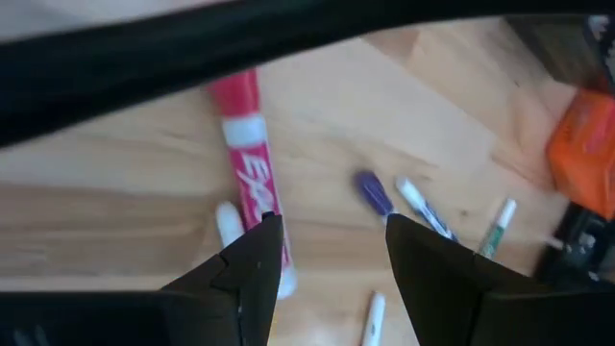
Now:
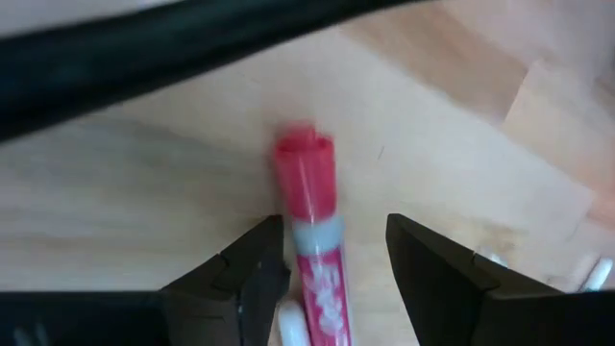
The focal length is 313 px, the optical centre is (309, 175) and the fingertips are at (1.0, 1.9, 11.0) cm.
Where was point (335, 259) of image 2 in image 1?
[263, 155]
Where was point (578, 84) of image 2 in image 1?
[471, 34]
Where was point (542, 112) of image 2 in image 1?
[443, 56]
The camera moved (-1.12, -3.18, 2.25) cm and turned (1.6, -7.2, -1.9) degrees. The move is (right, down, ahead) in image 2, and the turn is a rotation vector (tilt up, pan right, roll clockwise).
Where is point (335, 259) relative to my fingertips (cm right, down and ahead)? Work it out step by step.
In image 1: (263, 155)
Lens distortion: small
Corrected for the turn = (263, 155) rotated by (-1.6, 7.2, 1.9) degrees = (303, 163)
Shift in y = 163 − 259 = -96 px
Pixels from centre = 163 − 175 = -12 px
Depth = (focal length × move down − pixels from centre × move ahead) ÷ shift = (313 × (-3.18) − (-12) × 2.25) ÷ (-96) = (-995.34 − (-27)) ÷ (-96) = -968.34 ÷ (-96) = 10.1 cm
Right of the camera = (x − centre x) × depth ÷ focal length = (335 − 309) × 10.1 ÷ 313 = 0.8 cm
Down from the camera = (y − centre y) × depth ÷ focal length = (259 − 175) × 10.1 ÷ 313 = 2.7 cm
Offset = (right, down, depth) − fingertips = (0.8, 2.7, 10.1) − (1.0, 1.9, 11.0) = (-0.2, 0.8, -0.9) cm
If I closed now, would that point be between the fingertips? yes
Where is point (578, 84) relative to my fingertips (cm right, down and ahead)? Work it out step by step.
In image 1: (471, 34)
Lens distortion: small
Corrected for the turn = (471, 34) rotated by (-1.6, 7.2, 1.9) degrees = (527, 40)
Shift in x = 527 − 578 = -51 px
Pixels from centre = 527 − 309 = 218 px
Depth = (focal length × move right − pixels from centre × move ahead) ÷ shift = (313 × (-1.12) − 218 × 2.25) ÷ (-51) = (-350.56 − 490.5) ÷ (-51) = -841.06 ÷ (-51) = 16.5 cm
Right of the camera ≈ 14.4 cm
Down from the camera ≈ -4.9 cm
Offset = (right, down, depth) − fingertips = (14.4, -4.9, 16.5) − (1.0, 1.9, 11.0) = (13.4, -6.8, 5.5) cm
If I closed now, would that point be between the fingertips? no
